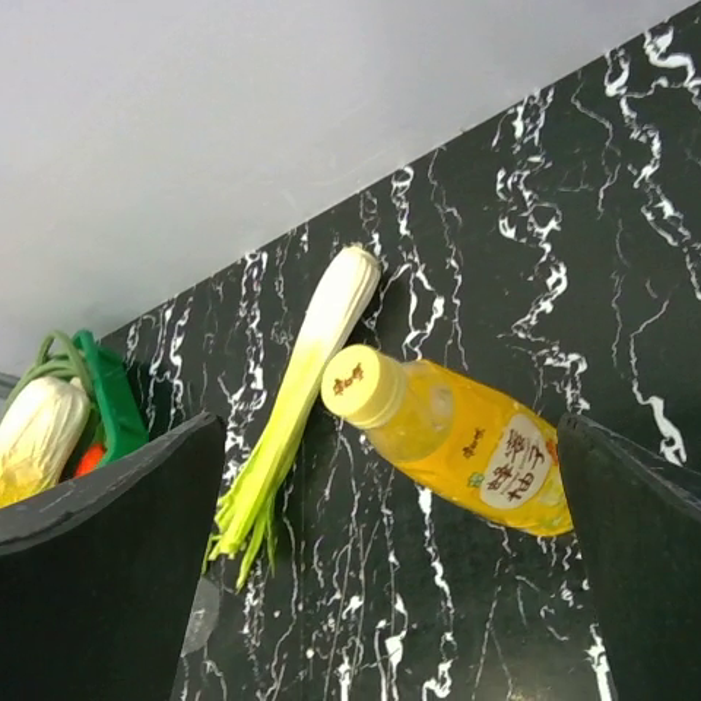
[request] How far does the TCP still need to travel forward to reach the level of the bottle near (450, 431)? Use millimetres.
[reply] 53 mm
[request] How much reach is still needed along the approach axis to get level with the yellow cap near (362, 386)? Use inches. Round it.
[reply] 2 in
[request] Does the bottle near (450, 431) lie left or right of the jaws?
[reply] right
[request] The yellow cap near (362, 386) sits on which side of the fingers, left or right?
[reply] left
